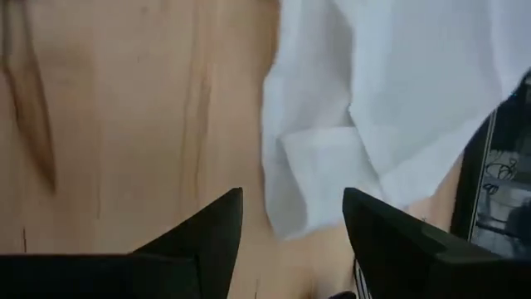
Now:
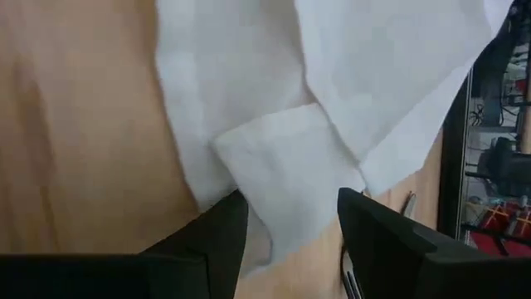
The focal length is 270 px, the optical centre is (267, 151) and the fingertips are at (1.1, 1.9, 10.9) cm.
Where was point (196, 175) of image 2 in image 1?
[268, 161]
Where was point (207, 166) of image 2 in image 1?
[276, 156]
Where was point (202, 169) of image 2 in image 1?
[273, 157]
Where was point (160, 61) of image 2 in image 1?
[267, 80]
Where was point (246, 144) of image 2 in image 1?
[302, 145]
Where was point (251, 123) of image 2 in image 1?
[307, 131]
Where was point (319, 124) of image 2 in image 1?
[352, 143]
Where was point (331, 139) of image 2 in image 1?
[363, 155]
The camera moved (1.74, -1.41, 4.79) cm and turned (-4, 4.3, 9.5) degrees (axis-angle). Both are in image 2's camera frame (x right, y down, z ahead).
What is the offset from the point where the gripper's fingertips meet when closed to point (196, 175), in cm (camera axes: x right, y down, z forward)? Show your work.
In image 1: (268, 161)
Lens distortion: small
With the camera's turn undone = (268, 161) rotated by (4, -4.3, -9.5) degrees = (248, 144)
Disparity in x = 248 - 196 = 52 px
Pixels from centre = 248 - 267 = -19 px
Depth = (focal length * move right - pixels from centre * move ahead) / disparity = (270 * 1.74 - (-19) * 4.79) / 52 = (469.8 - (-91.01)) / 52 = 560.81 / 52 = 10.8 cm
Right of the camera = (x - centre x) * depth / focal length = (196 - 267) * 10.8 / 270 = -2.8 cm
Down from the camera = (y - centre y) * depth / focal length = (175 - 151) * 10.8 / 270 = 1.0 cm
From the fingertips = (right, down, depth) - fingertips = (-2.8, 1.0, 10.8) - (1.1, 1.9, 10.9) = (-3.9, -0.9, -0.1) cm
If I closed now, would that point be between the fingertips? maybe
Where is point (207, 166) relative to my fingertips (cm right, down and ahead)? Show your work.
In image 1: (276, 156)
Lens distortion: small
With the camera's turn undone = (276, 156) rotated by (4, -4.3, -9.5) degrees = (255, 137)
Disparity in x = 255 - 207 = 48 px
Pixels from centre = 255 - 267 = -12 px
Depth = (focal length * move right - pixels from centre * move ahead) / disparity = (270 * 1.74 - (-12) * 4.79) / 48 = (469.8 - (-57.48)) / 48 = 527.28 / 48 = 11.0 cm
Right of the camera = (x - centre x) * depth / focal length = (207 - 267) * 11.0 / 270 = -2.4 cm
Down from the camera = (y - centre y) * depth / focal length = (166 - 151) * 11.0 / 270 = 0.6 cm
From the fingertips = (right, down, depth) - fingertips = (-2.4, 0.6, 11.0) - (1.1, 1.9, 10.9) = (-3.5, -1.3, 0.1) cm
If I closed now, would that point be between the fingertips? maybe
